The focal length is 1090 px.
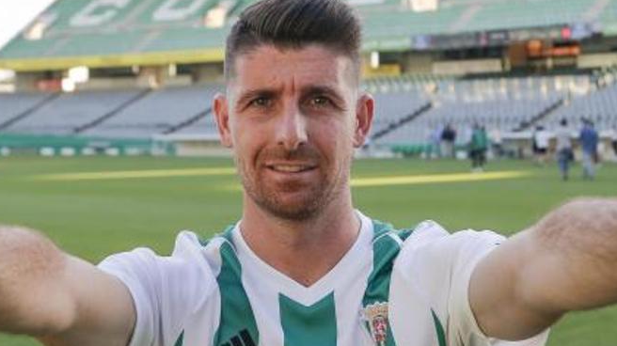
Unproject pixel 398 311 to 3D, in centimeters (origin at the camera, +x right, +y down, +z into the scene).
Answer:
(23, 35, 275)

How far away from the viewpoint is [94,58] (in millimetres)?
59192

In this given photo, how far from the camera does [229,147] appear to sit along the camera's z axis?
2.86 meters

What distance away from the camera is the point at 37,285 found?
2.53 m

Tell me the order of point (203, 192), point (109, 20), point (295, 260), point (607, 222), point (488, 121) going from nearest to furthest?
point (607, 222)
point (295, 260)
point (203, 192)
point (488, 121)
point (109, 20)

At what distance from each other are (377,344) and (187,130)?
49268 mm

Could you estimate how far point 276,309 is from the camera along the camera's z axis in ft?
9.06

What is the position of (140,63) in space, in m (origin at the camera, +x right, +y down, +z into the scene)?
(-8.92, -5.82, 57.53)

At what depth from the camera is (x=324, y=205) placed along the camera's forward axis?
9.10 feet

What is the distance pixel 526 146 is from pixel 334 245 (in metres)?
39.2

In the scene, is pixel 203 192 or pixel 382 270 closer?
pixel 382 270

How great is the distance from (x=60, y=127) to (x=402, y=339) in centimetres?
5629

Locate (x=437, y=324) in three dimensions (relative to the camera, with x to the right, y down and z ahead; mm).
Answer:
(330, 387, 2777)

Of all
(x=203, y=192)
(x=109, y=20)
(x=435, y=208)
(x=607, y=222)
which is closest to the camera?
(x=607, y=222)

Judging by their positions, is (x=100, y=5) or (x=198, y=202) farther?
(x=100, y=5)

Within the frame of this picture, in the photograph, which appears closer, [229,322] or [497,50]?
[229,322]

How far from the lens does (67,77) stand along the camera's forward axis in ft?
213

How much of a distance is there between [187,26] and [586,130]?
35.7m

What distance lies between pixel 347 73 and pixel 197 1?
5826 centimetres

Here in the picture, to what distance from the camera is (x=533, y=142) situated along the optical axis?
129 ft

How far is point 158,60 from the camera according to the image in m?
56.5

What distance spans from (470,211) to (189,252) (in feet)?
50.1

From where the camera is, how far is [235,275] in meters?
2.84
